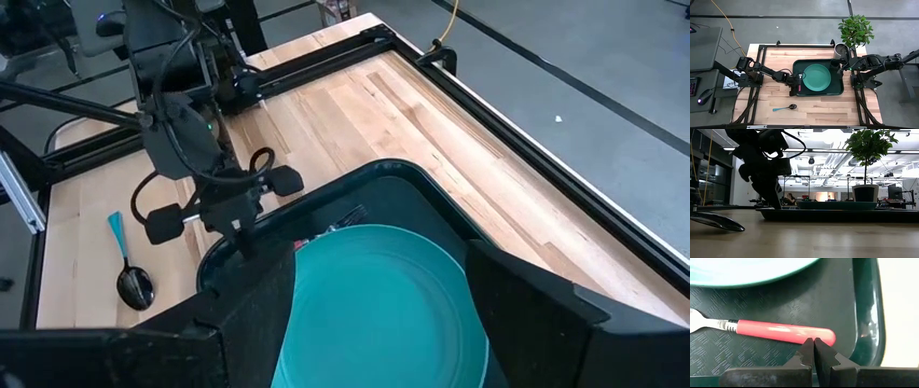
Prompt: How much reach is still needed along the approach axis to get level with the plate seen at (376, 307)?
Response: 24.6 cm

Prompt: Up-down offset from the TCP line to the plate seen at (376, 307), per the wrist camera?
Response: down by 21.7 cm

